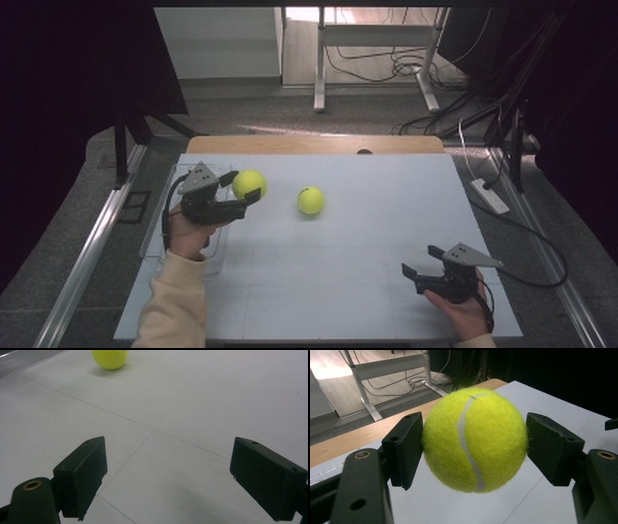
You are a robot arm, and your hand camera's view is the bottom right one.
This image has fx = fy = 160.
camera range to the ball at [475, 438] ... 8.5 cm
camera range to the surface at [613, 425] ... 35.3 cm
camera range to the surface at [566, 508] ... 25.9 cm
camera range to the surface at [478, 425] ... 8.5 cm
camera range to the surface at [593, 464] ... 6.3 cm
